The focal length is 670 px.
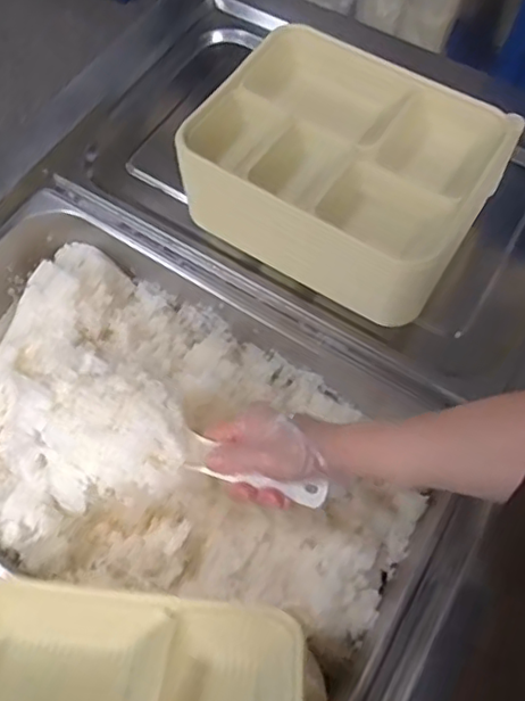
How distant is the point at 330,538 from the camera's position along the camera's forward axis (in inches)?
24.00

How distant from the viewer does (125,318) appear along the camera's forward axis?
2.326 feet

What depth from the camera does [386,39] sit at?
2.552 ft

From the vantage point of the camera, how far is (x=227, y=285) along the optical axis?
0.66m

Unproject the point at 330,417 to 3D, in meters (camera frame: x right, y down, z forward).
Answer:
(0.068, 0.065, 0.690)

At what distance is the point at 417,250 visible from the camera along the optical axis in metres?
0.52

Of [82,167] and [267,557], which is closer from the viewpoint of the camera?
[267,557]

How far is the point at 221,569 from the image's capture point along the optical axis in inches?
24.55

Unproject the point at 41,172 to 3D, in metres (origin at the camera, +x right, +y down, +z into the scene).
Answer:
(-0.247, -0.199, 0.735)

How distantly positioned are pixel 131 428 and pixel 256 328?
6.74 inches

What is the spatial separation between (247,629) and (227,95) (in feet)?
1.46

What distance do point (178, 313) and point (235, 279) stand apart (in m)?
0.10

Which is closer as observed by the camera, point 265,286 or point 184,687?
point 184,687

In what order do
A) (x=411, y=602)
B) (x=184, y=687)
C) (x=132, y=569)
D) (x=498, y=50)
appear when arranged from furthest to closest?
1. (x=498, y=50)
2. (x=132, y=569)
3. (x=411, y=602)
4. (x=184, y=687)

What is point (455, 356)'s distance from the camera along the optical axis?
635mm

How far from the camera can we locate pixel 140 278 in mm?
726

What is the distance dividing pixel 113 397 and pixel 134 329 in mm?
169

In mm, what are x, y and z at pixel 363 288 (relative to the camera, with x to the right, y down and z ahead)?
(85, -54, 569)

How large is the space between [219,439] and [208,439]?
0.55 inches

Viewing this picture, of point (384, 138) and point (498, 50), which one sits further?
point (498, 50)

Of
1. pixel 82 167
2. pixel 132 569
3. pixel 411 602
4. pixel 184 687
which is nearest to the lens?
pixel 184 687

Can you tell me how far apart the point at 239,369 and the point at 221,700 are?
0.29m

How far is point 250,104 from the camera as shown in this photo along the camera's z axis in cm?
59.6
